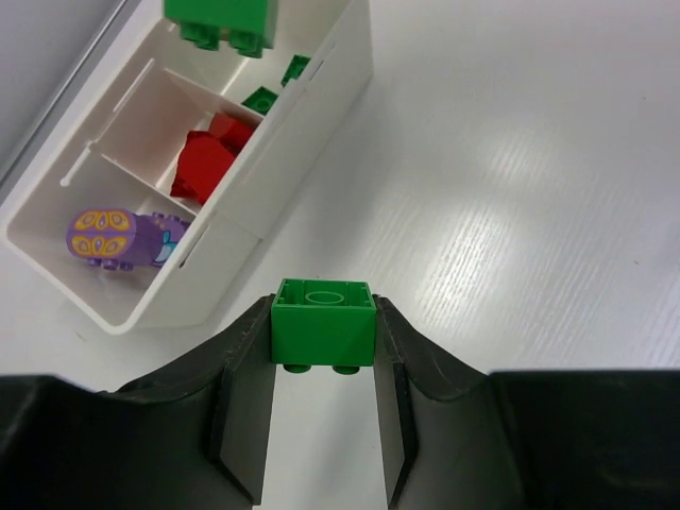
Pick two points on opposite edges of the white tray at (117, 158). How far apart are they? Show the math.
Physical span: about 16.0 cm
Opposite edges: (108, 83), (289, 199)
Span in pixels = sqrt((289 - 108)^2 + (199 - 83)^2) = 215 px
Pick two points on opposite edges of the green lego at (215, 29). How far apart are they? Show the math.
Physical span: about 2.9 cm
Opposite edges: (181, 29), (274, 29)
Span in pixels = 274 - 181 = 93 px
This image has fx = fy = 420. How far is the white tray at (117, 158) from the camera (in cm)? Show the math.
Depth = focal length * physical span / span in pixels = 420 * 16.0 / 215 = 31.3 cm
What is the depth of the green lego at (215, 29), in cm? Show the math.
Depth = focal length * physical span / span in pixels = 420 * 2.9 / 93 = 13.1 cm
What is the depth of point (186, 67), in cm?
35.4
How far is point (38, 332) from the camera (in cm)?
37.7
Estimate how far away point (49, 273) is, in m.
0.277
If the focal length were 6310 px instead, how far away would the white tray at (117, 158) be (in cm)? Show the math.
Depth = focal length * physical span / span in pixels = 6310 * 16.0 / 215 = 469.6 cm
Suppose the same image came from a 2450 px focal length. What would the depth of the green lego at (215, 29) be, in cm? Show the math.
Depth = focal length * physical span / span in pixels = 2450 * 2.9 / 93 = 76.4 cm
